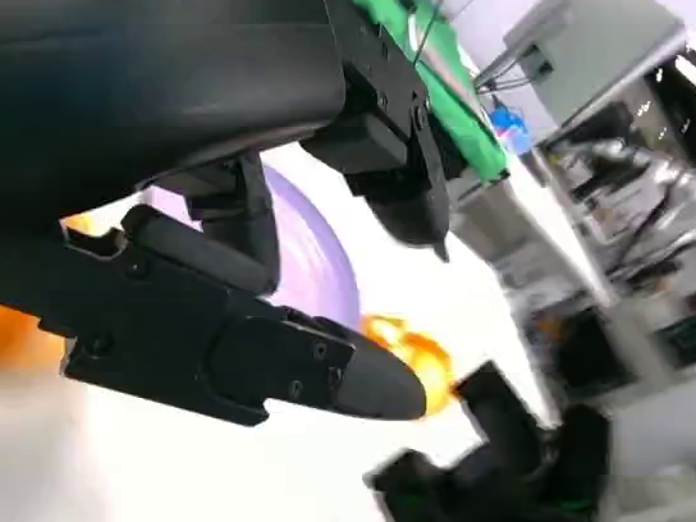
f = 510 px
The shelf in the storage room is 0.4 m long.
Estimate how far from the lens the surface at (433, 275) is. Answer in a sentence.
Looking through the camera, the surface at (433, 275) is about 26.8 inches away.
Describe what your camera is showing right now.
A black gripper reaches over a white surface with a round purple plate and some orange objects, while a cluttered, blurry room shows in the background.
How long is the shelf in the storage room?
The shelf in the storage room is 0.4 m long.
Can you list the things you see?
Black grippers, purple plate, orange objects, green item, white table
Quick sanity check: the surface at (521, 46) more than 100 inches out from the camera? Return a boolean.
False
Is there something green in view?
Yes, there is.
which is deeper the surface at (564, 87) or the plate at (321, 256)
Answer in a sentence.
Between the plate at (321, 256) and the surface at (564, 87), the one that lies farther from the camera is the surface at (564, 87).
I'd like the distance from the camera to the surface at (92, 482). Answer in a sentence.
Measured from the camera, the surface at (92, 482) is 8.9 inches away.
